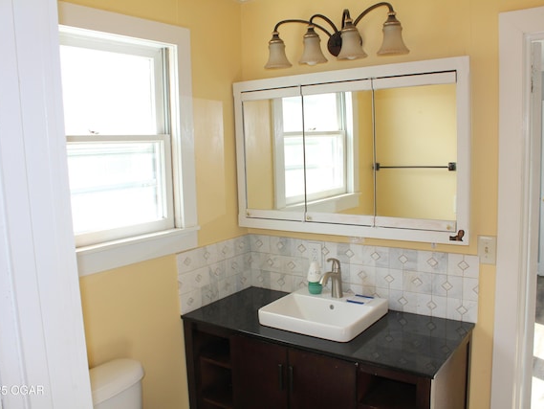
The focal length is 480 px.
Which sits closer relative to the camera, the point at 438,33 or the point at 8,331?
the point at 8,331

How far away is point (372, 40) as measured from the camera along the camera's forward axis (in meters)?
2.32

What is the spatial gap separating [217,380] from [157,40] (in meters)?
1.74

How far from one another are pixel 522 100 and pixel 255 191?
1381mm

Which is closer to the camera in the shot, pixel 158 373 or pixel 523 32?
pixel 523 32

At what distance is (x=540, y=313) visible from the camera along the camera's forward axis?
459 centimetres

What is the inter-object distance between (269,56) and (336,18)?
0.39m

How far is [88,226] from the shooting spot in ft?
6.72

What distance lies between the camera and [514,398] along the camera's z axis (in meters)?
2.17

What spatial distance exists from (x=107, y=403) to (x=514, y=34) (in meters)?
2.20

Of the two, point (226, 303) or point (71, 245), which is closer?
point (71, 245)

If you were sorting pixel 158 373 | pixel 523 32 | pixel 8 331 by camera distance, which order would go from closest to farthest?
pixel 8 331 → pixel 523 32 → pixel 158 373

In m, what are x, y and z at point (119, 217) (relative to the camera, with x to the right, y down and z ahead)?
(-0.68, 0.06, 2.18)

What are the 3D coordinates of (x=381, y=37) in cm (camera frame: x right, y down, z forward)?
(52, -79, 229)

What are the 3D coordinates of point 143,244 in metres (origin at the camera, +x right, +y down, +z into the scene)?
(-0.59, 0.18, 2.22)

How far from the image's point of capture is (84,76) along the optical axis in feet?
6.57

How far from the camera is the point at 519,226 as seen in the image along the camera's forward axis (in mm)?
2045

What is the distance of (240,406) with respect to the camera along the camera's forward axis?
7.66ft

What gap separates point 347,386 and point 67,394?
1412 millimetres

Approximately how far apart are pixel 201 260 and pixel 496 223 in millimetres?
1435

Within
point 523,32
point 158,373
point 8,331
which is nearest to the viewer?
point 8,331

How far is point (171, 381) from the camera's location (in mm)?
2442

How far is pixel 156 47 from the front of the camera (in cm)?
229
